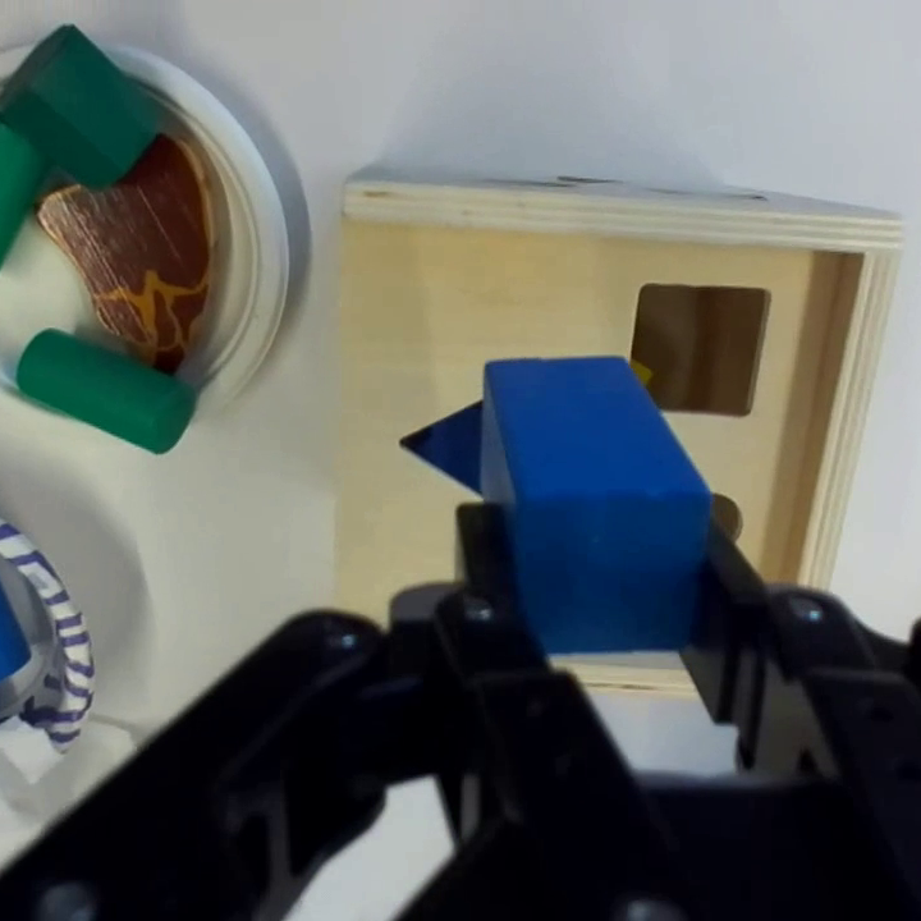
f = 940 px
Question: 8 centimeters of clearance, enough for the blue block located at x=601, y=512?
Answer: yes

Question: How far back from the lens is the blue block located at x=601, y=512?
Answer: From where the picture was taken, the blue block located at x=601, y=512 is about 14.3 centimeters away.

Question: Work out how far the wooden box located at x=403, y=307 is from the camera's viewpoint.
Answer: From the lens, the wooden box located at x=403, y=307 is about 24.1 centimeters away.

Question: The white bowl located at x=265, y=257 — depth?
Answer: The white bowl located at x=265, y=257 has a depth from the camera of 35.6 centimeters.

